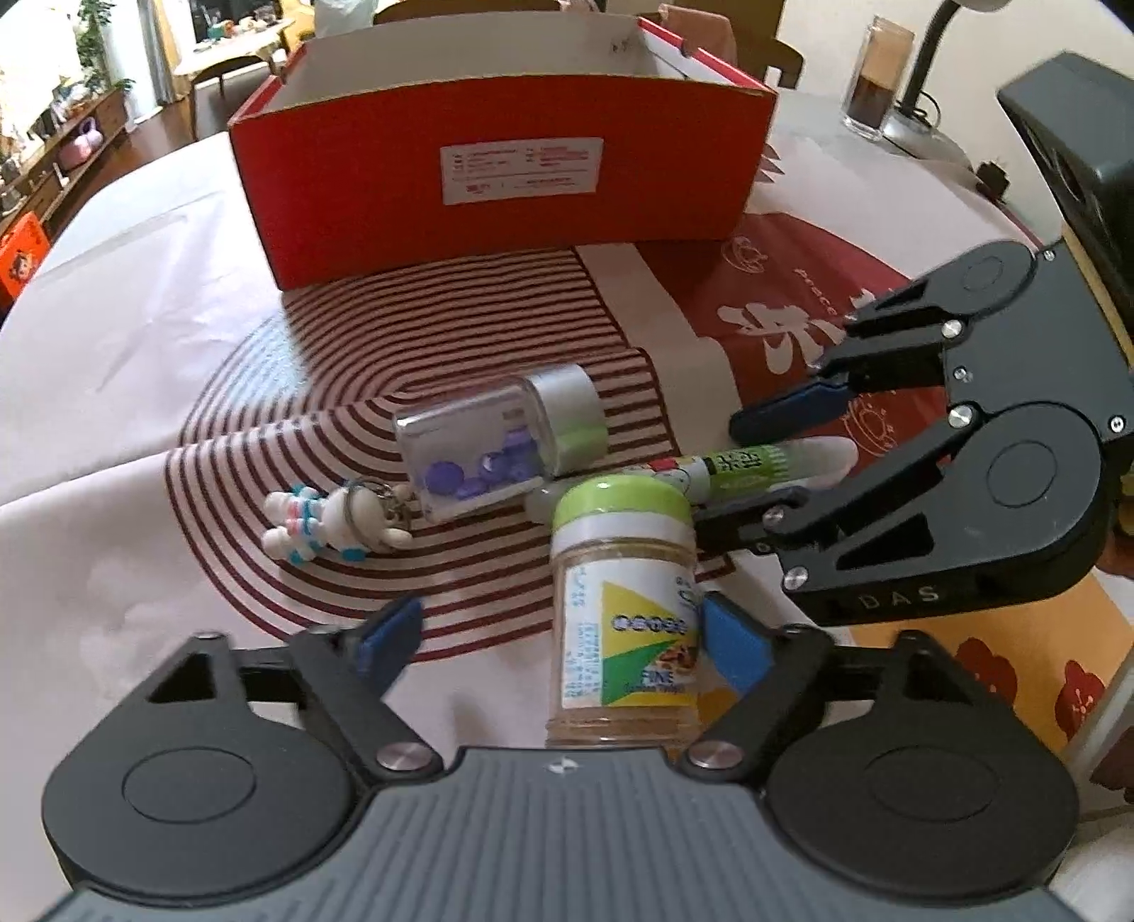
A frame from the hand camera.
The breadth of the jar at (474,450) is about 39 millimetres.
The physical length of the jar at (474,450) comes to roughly 70 millimetres.
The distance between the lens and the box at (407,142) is 204 millimetres.
